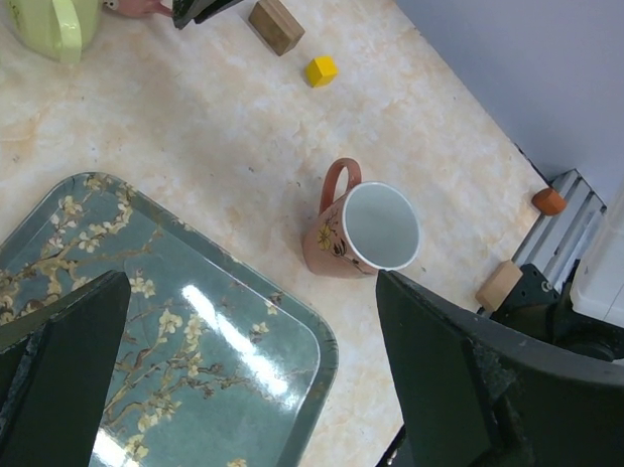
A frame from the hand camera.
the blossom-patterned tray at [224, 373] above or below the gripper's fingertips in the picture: below
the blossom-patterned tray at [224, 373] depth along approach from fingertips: 7 cm
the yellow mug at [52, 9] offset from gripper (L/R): left by 16 cm
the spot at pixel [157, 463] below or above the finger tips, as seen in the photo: below
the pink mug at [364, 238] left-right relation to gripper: right
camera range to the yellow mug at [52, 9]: 34 cm
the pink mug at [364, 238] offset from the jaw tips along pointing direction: 19 cm
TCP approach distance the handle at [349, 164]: 23 cm
